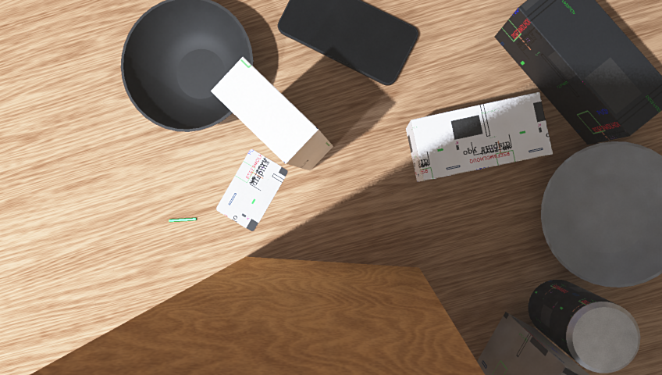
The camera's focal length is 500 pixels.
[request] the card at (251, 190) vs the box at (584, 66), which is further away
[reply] card
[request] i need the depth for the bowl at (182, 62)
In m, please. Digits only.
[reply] 0.613
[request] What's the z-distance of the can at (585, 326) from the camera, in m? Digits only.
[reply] 0.461
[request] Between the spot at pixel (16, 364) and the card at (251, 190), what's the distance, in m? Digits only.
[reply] 0.373
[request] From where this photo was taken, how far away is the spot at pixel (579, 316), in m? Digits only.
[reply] 0.462
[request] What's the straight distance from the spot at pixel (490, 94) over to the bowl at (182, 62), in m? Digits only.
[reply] 0.372
